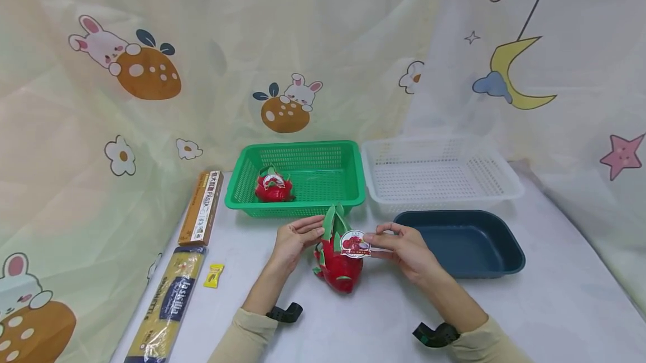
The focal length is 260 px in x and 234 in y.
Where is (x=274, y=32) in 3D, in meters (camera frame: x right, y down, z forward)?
(-0.096, -0.329, 0.510)

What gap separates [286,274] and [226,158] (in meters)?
0.484

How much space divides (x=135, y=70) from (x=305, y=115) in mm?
391

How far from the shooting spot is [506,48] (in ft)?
1.754

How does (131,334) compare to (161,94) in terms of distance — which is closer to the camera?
(131,334)

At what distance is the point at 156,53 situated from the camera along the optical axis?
533 mm

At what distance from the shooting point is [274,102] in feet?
2.149

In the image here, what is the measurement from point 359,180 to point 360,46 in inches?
12.96

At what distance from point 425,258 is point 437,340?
13.8 centimetres

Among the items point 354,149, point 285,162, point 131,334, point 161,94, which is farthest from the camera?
point 285,162

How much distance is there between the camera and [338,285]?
535mm

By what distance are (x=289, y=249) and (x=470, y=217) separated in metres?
0.432

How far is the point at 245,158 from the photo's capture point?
760mm

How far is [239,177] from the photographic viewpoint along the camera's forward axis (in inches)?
27.48

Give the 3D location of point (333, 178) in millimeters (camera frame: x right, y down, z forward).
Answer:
(33, -12, 811)

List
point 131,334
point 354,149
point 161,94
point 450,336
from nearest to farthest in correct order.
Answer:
point 450,336 → point 131,334 → point 161,94 → point 354,149

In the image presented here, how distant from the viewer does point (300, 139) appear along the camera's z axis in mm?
773

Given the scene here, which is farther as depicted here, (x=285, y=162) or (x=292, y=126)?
(x=285, y=162)

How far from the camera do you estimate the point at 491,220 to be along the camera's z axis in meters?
0.599

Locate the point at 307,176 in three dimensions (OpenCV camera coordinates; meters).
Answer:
(-0.049, -0.018, 0.822)

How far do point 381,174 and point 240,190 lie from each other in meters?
0.423

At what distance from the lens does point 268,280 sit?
0.488 metres

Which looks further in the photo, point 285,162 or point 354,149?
point 285,162
